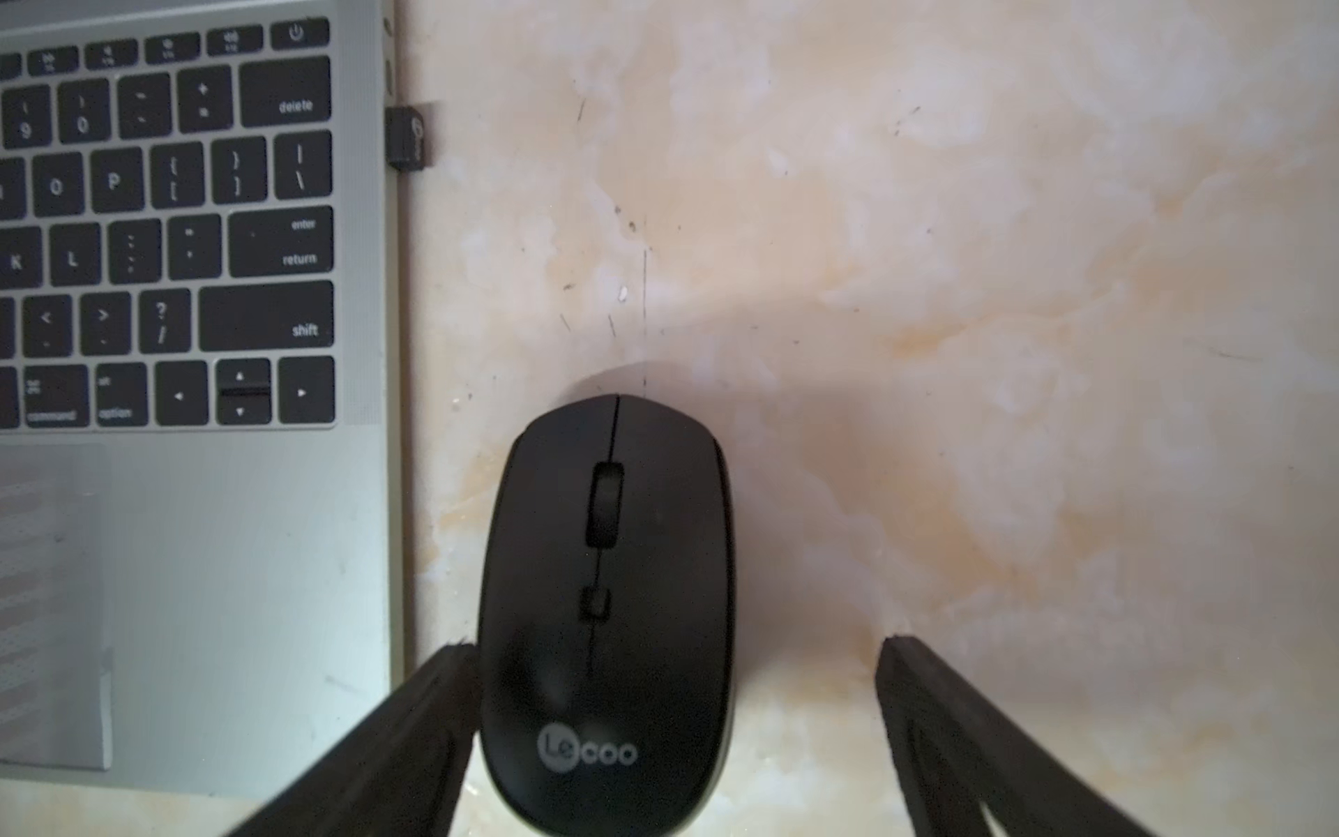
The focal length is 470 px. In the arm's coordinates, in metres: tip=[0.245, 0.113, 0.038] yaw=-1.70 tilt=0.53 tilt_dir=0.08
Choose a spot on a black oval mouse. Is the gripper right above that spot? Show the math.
Black oval mouse: pixel (609, 595)
Spot straight below the gripper: (677, 679)
Offset right in the image ≈ -0.014 m
Offset up in the image ≈ 0.015 m
Image right, in the arm's axes = (cos(yaw), sin(yaw)) = (cos(-1.70), sin(-1.70)) = (-0.129, -0.992)
Image up, in the arm's axes = (-sin(yaw), cos(yaw)) = (0.992, -0.129)
Move = offset right × image right + offset up × image up = -0.014 × (-0.129, -0.992) + 0.015 × (0.992, -0.129) = (0.017, 0.012) m
Goal = tip + move = (0.245, 0.113) + (0.017, 0.012) = (0.262, 0.125) m
Length of the move = √(0.017² + 0.012²) = 0.021 m
Lined up (within 0.02 m)? 0.021 ≥ 0.02, so no
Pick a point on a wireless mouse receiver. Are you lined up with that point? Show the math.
Wireless mouse receiver: pixel (406, 138)
Spot straight below the gripper: (677, 679)
Offset right in the image ≈ -0.078 m
Offset up in the image ≈ 0.122 m
Image right, in the arm's axes = (cos(yaw), sin(yaw)) = (cos(-1.70), sin(-1.70)) = (-0.129, -0.992)
Image up, in the arm's axes = (-sin(yaw), cos(yaw)) = (0.992, -0.129)
Move = offset right × image right + offset up × image up = -0.078 × (-0.129, -0.992) + 0.122 × (0.992, -0.129) = (0.131, 0.062) m
Goal = tip + move = (0.245, 0.113) + (0.131, 0.062) = (0.376, 0.175) m
Length of the move = √(0.131² + 0.062²) = 0.145 m
Lined up (within 0.02 m)? 0.145 ≥ 0.02, so no
